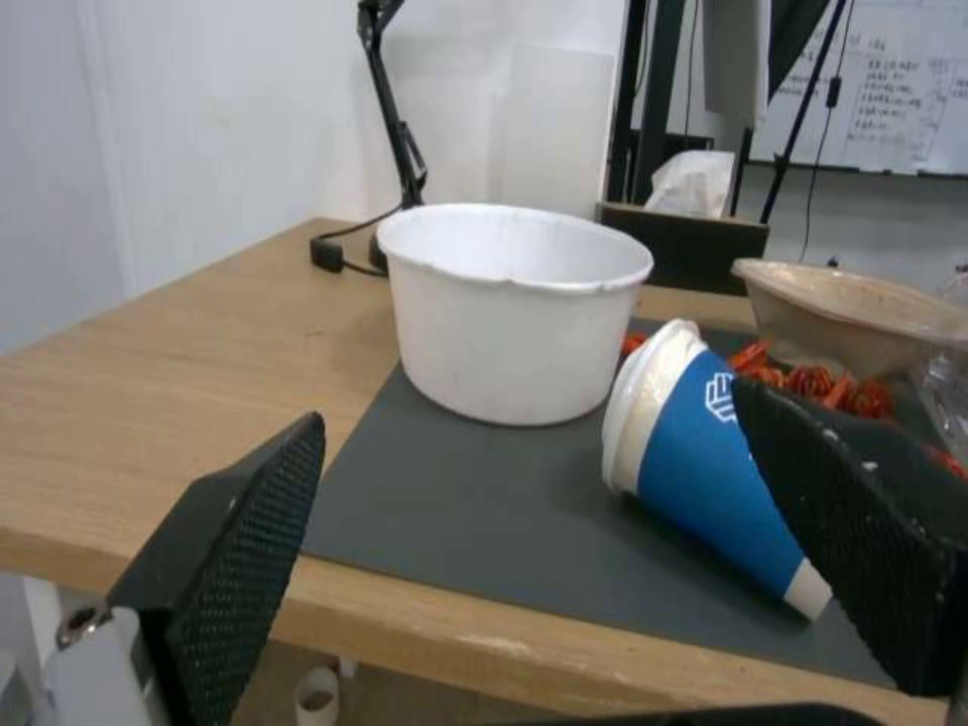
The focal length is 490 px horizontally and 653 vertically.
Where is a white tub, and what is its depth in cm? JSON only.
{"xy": [509, 304], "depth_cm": 32.0}
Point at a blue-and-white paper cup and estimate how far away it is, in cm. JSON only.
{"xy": [697, 464], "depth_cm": 24.4}
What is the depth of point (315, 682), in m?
1.020
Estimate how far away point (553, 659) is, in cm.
21.9
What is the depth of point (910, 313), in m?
0.465
